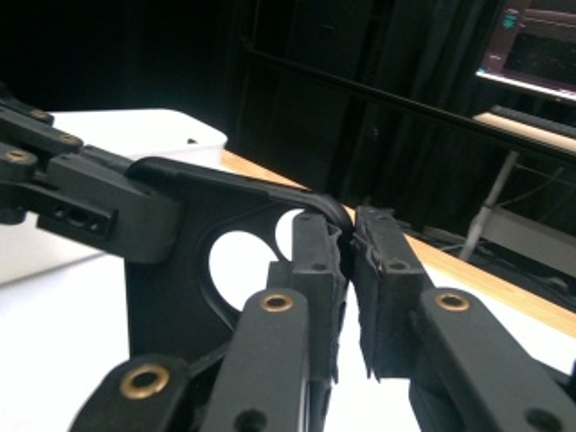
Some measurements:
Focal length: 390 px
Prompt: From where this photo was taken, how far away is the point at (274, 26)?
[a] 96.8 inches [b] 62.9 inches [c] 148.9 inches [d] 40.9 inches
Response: b

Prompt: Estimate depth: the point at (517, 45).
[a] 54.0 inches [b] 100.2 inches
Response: a

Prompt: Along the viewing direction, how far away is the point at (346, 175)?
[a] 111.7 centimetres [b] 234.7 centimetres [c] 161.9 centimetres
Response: c

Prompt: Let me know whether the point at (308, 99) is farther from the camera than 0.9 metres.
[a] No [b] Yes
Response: b

